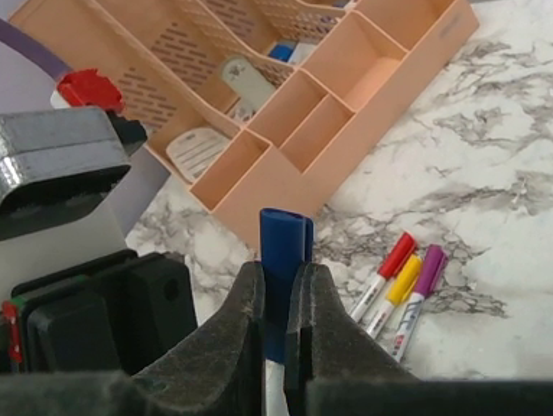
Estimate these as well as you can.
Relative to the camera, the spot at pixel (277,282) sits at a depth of 0.131 metres.
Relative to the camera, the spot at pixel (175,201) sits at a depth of 0.755 metres.
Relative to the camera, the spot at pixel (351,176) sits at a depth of 0.555 metres.
